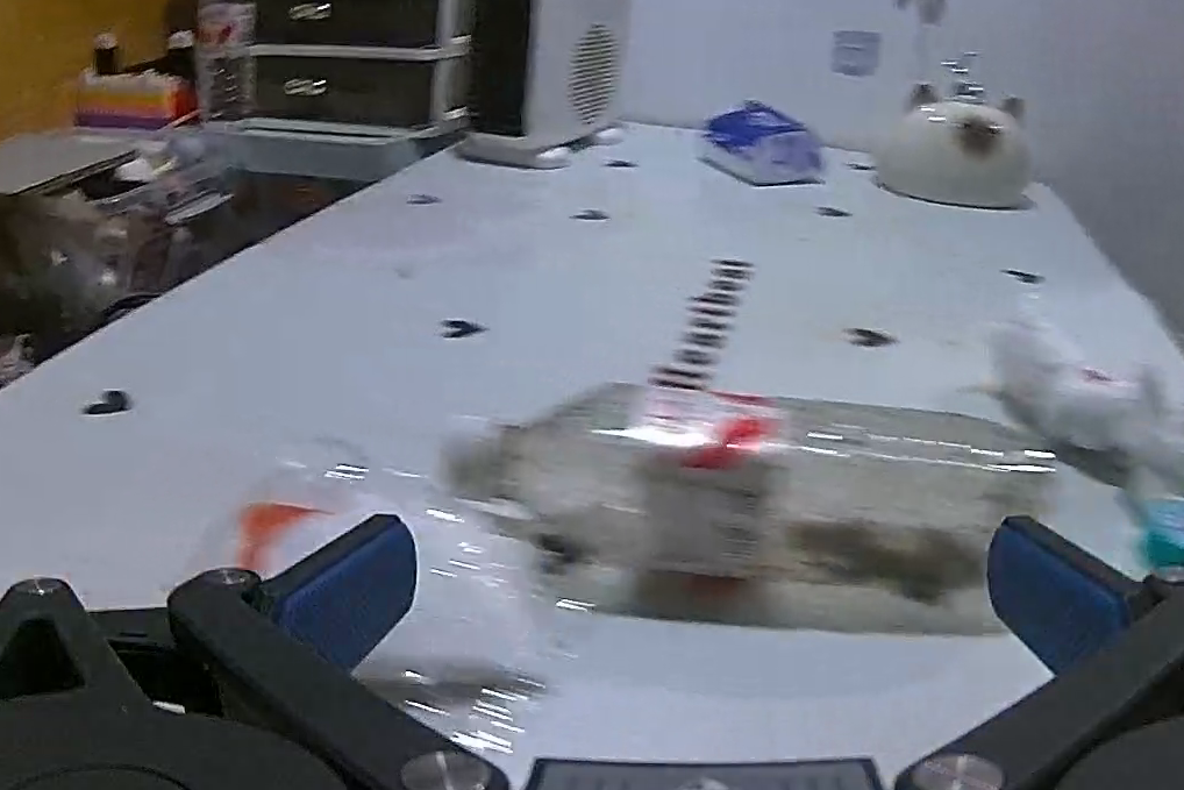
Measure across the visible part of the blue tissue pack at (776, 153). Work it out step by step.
Actual span ≈ 13.6 cm
Edge pixels: (709, 120), (822, 176)
Span in pixels = √((822 - 709)² + (176 - 120)²) = 126 px
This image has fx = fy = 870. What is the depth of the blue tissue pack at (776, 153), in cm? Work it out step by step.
Depth = focal length × actual span / span in pixels = 870 × 13.6 / 126 = 93.9 cm
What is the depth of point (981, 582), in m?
0.319
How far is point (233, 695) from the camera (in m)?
0.074
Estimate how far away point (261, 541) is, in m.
0.235
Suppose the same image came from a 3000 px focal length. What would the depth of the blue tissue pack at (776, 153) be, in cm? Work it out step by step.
Depth = focal length × actual span / span in pixels = 3000 × 13.6 / 126 = 323.8 cm
